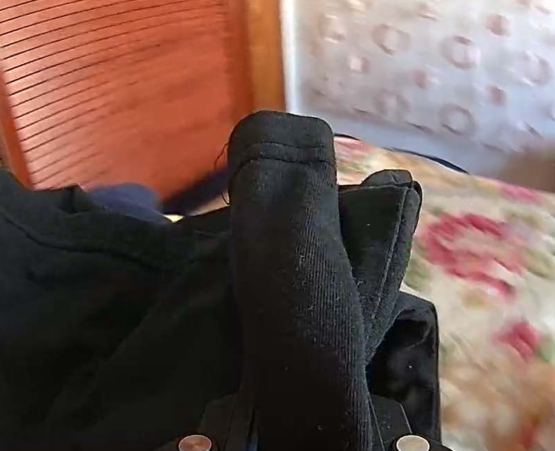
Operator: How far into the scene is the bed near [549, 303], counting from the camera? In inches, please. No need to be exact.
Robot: In camera coordinates, the bed near [549, 303] has a depth of 28 in.
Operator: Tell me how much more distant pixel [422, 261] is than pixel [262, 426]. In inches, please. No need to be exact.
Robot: Pixel [422, 261] is more remote from the camera than pixel [262, 426] by 31 in.
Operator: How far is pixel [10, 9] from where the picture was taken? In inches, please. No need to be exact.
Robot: In camera coordinates, pixel [10, 9] has a depth of 26 in.
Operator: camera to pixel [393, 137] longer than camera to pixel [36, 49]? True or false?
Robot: True
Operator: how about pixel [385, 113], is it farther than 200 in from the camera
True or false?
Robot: False
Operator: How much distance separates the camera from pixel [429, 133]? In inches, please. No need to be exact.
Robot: The camera sees pixel [429, 133] at a depth of 74 in.
